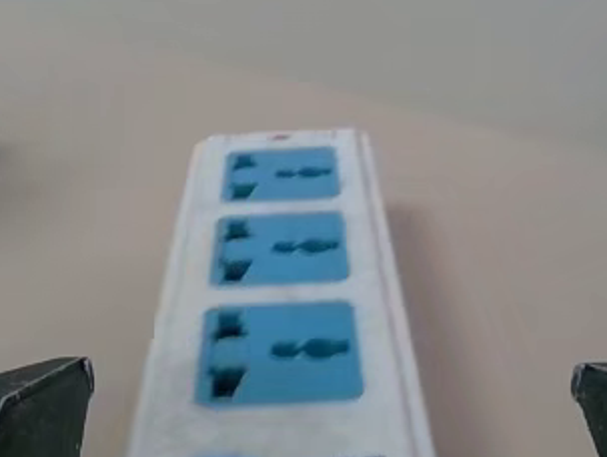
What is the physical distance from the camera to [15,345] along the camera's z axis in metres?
0.23

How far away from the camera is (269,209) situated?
226mm

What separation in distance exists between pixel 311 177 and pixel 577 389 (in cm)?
14.6

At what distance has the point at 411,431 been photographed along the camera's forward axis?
6.01 inches

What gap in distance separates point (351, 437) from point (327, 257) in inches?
2.57

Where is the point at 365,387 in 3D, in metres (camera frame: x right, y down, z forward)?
(0.013, 0.033, 0.164)

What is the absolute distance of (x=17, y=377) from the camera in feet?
0.27

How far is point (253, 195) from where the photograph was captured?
0.23 meters

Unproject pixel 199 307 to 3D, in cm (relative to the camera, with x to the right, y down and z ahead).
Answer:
(-2.5, 1.9, 18.9)

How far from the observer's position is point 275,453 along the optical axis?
0.15 m

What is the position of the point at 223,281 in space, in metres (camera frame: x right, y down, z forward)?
(-0.020, 0.014, 0.199)

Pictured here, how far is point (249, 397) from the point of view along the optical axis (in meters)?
0.16

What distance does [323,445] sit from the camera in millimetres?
149

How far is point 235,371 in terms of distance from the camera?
169mm
